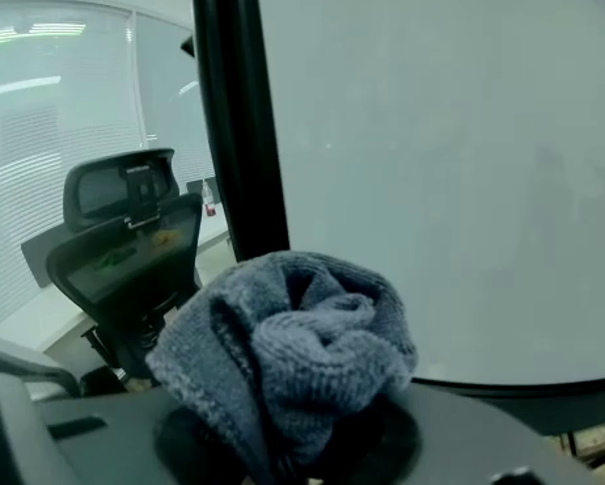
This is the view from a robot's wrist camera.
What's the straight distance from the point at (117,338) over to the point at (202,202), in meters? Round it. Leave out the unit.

0.57

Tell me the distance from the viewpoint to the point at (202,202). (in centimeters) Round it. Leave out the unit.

64

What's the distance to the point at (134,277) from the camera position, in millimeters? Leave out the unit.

467

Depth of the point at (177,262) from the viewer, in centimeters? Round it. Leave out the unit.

61

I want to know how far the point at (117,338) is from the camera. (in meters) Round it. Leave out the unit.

0.47

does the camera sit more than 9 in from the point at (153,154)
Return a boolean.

True

